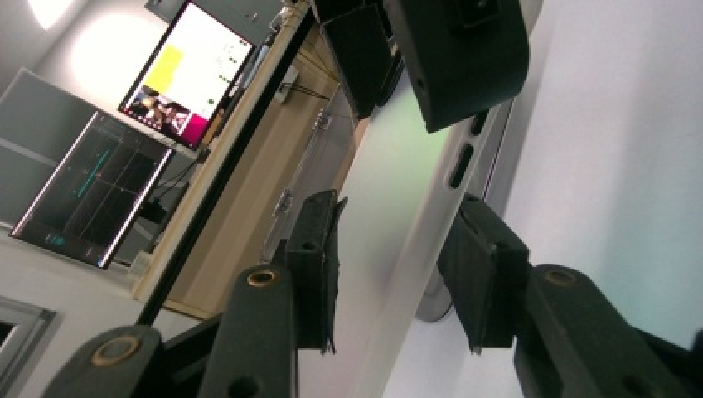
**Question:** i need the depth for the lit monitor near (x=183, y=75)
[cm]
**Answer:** 164.5 centimetres.

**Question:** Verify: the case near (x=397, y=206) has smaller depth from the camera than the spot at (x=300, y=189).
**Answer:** yep

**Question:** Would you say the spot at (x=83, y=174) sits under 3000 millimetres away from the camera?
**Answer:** yep

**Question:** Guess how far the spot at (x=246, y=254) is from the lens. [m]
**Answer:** Around 1.450 metres.

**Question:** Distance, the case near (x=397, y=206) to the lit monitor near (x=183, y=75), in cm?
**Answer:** Around 182.7 centimetres, point to point.

